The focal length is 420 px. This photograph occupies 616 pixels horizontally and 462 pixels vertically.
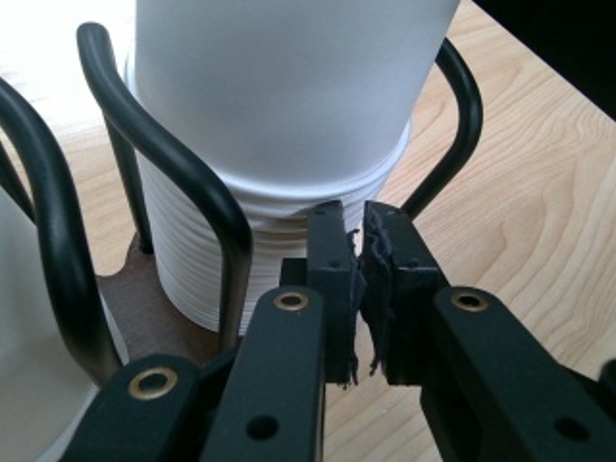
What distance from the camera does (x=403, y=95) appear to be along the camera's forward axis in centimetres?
9.1

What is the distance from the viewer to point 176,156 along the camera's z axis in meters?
0.070

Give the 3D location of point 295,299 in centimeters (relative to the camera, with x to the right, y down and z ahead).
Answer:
(-0.2, 1.2, 7.4)

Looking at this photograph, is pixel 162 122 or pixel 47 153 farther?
pixel 162 122

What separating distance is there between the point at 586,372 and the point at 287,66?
0.243 metres

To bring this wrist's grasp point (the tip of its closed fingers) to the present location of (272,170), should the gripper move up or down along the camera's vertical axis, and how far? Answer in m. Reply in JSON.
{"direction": "up", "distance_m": 0.020}

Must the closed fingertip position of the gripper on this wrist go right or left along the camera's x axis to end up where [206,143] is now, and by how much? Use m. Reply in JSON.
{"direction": "left", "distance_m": 0.033}

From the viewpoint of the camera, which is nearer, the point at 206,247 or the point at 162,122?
the point at 162,122

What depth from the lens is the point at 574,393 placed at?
52 mm

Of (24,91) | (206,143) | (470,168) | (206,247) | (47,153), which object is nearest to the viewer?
(47,153)

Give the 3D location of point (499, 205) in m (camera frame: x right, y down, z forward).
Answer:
(0.128, -0.017, 0.278)

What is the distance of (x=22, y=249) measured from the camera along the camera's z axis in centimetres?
7.8

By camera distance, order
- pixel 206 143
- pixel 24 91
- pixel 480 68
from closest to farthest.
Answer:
1. pixel 206 143
2. pixel 24 91
3. pixel 480 68

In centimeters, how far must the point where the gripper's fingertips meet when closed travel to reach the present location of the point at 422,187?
3.8

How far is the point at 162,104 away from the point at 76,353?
5.3 centimetres

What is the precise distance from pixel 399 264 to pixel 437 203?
0.199 meters

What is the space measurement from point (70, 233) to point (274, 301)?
34 millimetres

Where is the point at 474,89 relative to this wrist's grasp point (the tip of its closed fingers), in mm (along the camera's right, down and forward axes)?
(35, -47, 1)

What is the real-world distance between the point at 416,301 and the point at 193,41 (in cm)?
6.3

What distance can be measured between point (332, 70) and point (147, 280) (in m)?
0.140

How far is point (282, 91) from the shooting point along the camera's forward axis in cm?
7.9

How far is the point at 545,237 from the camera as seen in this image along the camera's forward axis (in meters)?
0.272

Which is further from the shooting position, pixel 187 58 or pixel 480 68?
pixel 480 68

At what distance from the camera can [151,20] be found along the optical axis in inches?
3.13

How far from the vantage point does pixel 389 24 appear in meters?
0.073

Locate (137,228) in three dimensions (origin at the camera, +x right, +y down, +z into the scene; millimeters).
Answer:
(-71, -1, 175)

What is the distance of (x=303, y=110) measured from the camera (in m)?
0.083
